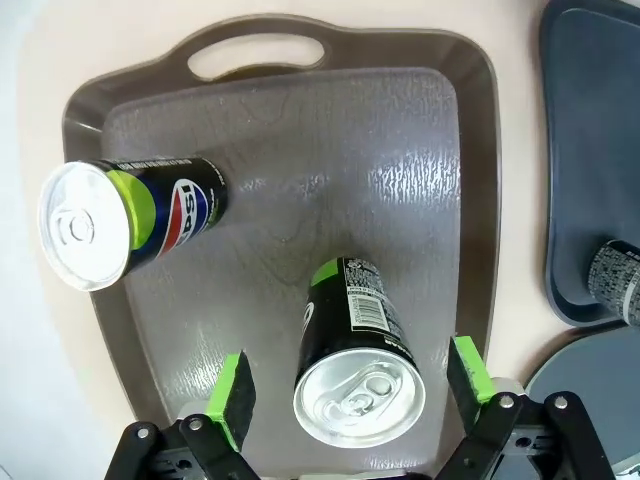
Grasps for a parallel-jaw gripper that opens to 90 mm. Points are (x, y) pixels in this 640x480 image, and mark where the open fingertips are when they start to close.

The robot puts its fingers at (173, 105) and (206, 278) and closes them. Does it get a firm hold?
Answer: No

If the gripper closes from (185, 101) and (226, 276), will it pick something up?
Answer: No

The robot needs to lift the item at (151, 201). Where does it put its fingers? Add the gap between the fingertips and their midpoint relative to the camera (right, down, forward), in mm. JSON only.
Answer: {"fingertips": [[94, 136], [144, 286]], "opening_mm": 74, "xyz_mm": [-92, -15, 146]}

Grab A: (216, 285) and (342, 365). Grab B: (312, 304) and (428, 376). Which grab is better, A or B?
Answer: B

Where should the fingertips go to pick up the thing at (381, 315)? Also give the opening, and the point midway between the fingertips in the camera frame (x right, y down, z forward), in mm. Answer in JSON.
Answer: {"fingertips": [[278, 365], [438, 355]], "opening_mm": 74, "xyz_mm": [17, 53, 157]}

